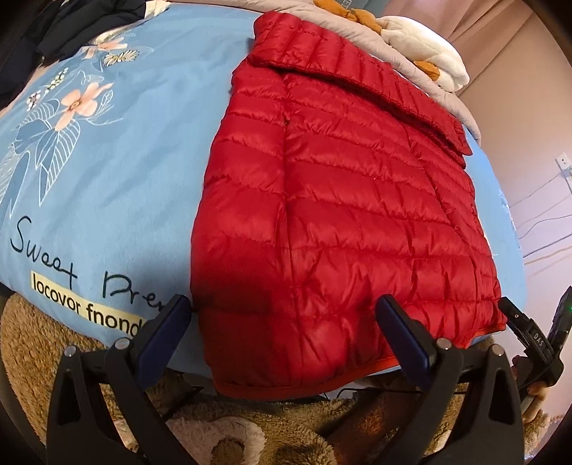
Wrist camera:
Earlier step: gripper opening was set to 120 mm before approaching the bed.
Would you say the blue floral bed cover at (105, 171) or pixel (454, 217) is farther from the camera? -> Pixel (454, 217).
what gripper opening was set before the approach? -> 120 mm
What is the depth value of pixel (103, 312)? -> Around 92 mm.
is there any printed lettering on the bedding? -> Yes, there is.
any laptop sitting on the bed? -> No, there's no laptop on the bed.
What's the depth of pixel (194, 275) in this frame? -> Around 106 mm.
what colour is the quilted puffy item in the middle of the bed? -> It's red.
